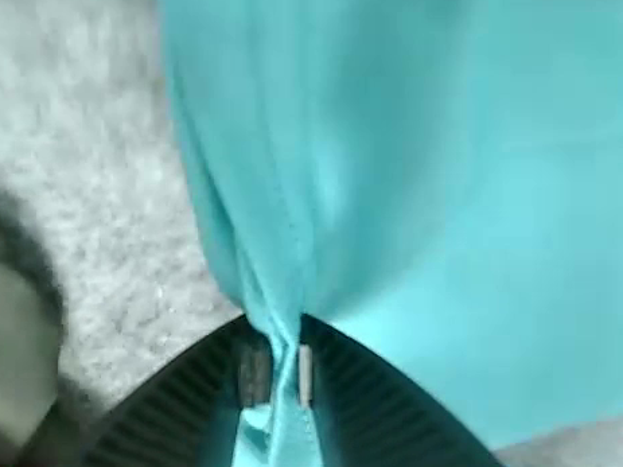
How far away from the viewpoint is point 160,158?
128 mm

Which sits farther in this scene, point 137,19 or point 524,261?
point 524,261

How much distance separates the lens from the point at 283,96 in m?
0.115

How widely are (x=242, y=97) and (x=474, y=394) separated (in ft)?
0.358

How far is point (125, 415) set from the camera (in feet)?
0.317

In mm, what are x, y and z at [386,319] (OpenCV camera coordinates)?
(19, 21, 150)

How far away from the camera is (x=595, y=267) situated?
0.492 ft

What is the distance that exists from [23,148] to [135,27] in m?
0.036

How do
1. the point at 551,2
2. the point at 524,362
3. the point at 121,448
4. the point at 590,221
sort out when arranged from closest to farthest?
the point at 121,448 → the point at 551,2 → the point at 590,221 → the point at 524,362

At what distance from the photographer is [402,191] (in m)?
0.130

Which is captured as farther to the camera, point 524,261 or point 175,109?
point 524,261

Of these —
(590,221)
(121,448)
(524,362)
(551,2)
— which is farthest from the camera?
(524,362)

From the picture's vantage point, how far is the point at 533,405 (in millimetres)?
177

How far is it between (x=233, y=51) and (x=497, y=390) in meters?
0.120

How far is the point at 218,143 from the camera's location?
118 mm

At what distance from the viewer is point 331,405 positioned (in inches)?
4.15

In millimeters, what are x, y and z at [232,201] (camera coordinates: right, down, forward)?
(-16, -7, 124)

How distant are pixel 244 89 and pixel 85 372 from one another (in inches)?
3.82

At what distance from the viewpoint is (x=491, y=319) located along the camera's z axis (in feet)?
0.514

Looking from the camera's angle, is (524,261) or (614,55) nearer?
(614,55)

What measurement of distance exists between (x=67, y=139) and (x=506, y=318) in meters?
0.113

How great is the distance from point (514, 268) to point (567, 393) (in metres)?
0.052

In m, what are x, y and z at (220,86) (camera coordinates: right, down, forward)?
(-0.017, -0.027, 0.113)
